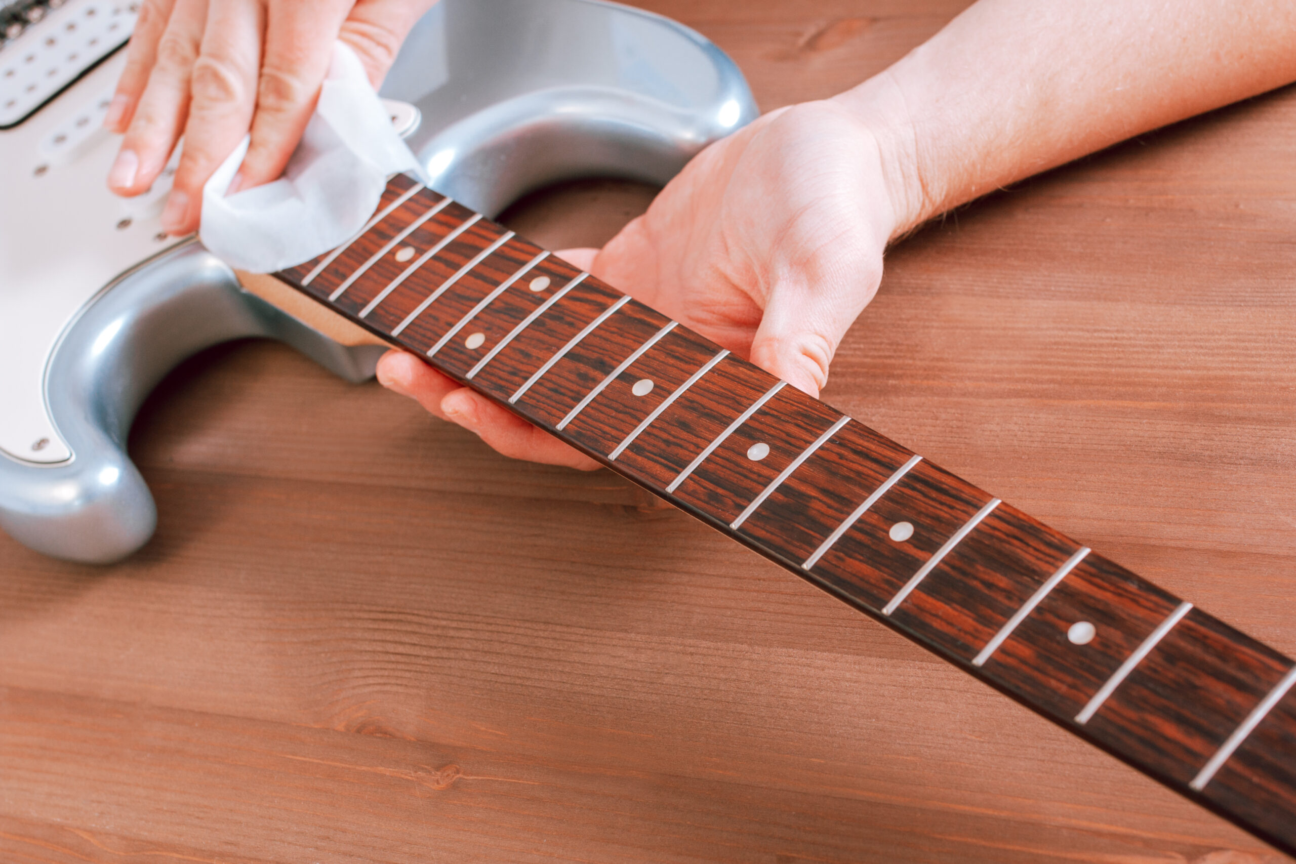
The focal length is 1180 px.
depth to the white fret wire located at (525, 324) - 339 millimeters
depth to the microfiber cloth located at (310, 181) - 406 millimeters
depth to the spot at (906, 90) - 418 millimeters
depth to the spot at (120, 283) - 424 millimeters
depth to the spot at (53, 362) - 405 millimeters
depth to the spot at (492, 193) - 459 millimeters
distance from the microfiber cloth located at (310, 181) to the spot at (492, 193) - 77 millimeters
